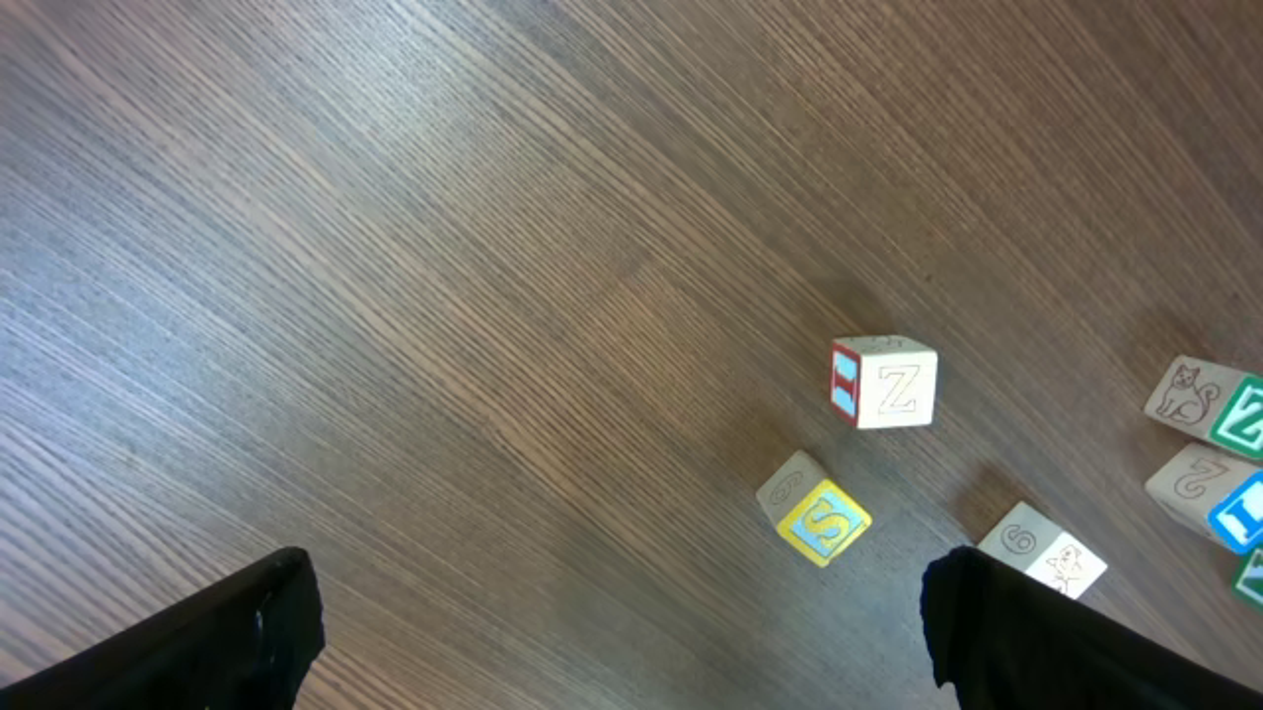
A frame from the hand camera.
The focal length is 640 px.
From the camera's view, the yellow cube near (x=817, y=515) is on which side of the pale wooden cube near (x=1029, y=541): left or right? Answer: left
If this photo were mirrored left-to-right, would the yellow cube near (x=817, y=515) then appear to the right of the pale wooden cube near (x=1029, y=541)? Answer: yes
